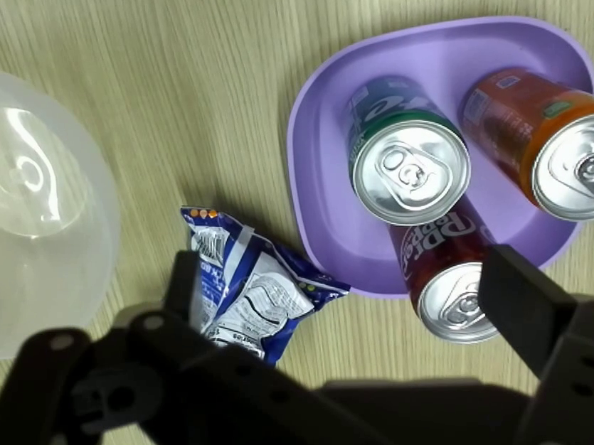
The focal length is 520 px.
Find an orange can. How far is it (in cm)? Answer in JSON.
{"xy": [559, 141], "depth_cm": 24.2}
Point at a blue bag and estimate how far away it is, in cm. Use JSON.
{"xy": [254, 283], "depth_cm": 34.5}
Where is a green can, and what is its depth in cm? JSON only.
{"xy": [409, 151], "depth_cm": 25.5}
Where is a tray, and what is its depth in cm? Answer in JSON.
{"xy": [321, 200], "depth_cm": 37.9}
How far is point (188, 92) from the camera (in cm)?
35.6
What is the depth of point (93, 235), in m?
0.385
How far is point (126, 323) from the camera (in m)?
0.117
